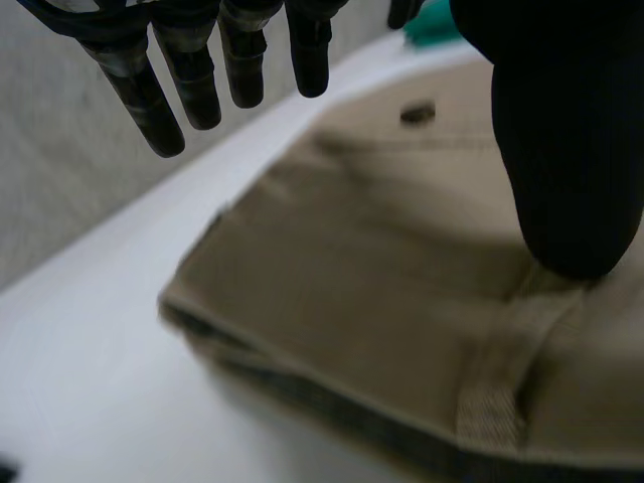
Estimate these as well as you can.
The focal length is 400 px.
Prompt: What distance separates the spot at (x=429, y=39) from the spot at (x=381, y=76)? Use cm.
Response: approximately 8.7 cm

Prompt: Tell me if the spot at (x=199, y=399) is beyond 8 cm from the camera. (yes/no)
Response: yes

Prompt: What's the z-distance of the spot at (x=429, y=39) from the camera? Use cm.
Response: approximately 54.2 cm

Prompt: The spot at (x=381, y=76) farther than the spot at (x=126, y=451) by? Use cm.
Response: approximately 34.9 cm

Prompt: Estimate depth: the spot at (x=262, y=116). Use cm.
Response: approximately 69.3 cm

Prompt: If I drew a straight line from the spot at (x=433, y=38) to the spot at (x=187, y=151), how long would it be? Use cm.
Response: approximately 40.3 cm

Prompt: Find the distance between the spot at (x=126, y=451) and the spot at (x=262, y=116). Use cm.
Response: approximately 60.3 cm

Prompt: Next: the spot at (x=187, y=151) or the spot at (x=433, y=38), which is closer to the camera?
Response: the spot at (x=433, y=38)

